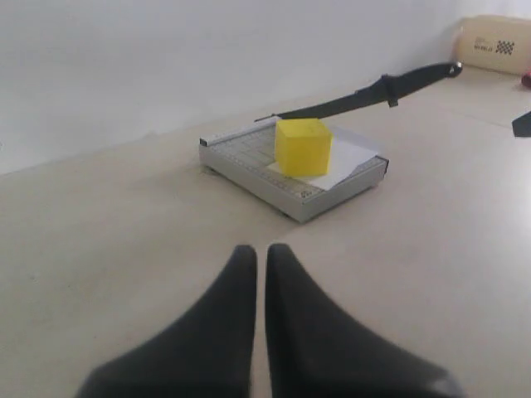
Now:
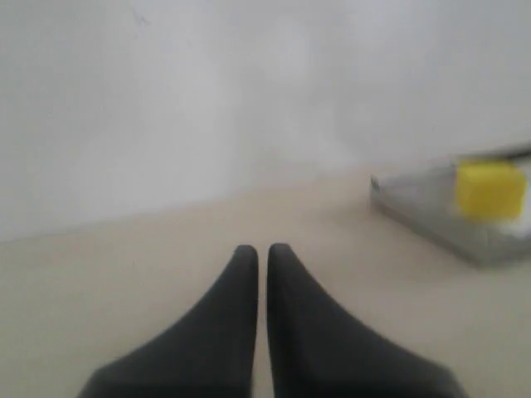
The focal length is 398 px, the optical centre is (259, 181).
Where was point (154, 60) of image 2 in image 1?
out of view
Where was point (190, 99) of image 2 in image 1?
out of view
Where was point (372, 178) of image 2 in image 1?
[201, 138]
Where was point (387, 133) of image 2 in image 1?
[214, 87]
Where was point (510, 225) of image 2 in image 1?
[320, 179]
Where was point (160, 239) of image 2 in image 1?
out of view
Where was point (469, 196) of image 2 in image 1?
[285, 153]
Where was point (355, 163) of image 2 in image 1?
[185, 120]
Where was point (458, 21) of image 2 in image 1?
out of view
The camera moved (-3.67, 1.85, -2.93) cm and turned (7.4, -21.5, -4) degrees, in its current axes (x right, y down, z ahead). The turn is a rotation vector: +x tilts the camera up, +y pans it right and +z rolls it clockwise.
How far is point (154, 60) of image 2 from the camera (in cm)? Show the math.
In image 1: out of view, so can't triangulate
Depth ≈ 59.7 cm
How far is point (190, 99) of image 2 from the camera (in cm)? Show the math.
In image 1: out of view, so can't triangulate
Depth ≈ 63.6 cm
